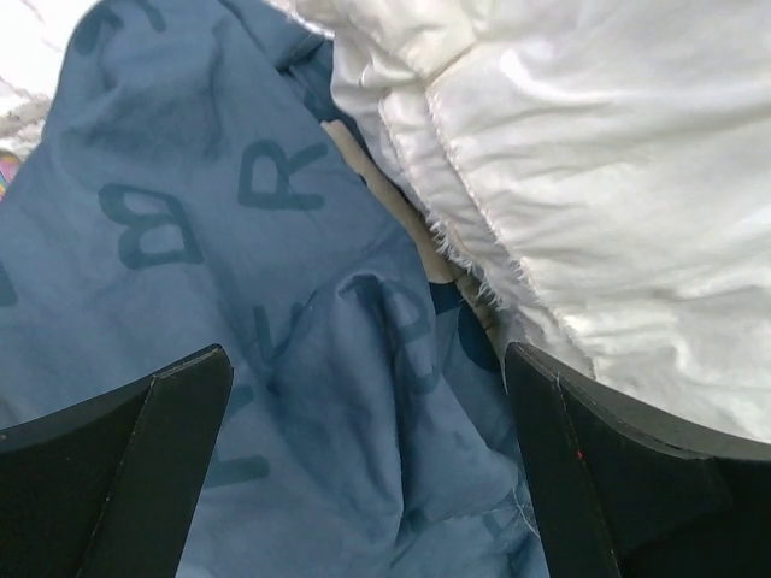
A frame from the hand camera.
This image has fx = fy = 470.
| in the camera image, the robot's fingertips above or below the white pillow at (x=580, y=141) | below |
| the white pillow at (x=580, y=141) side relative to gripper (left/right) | right |
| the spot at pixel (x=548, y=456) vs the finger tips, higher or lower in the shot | lower |
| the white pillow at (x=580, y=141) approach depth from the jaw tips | 9.1 cm |
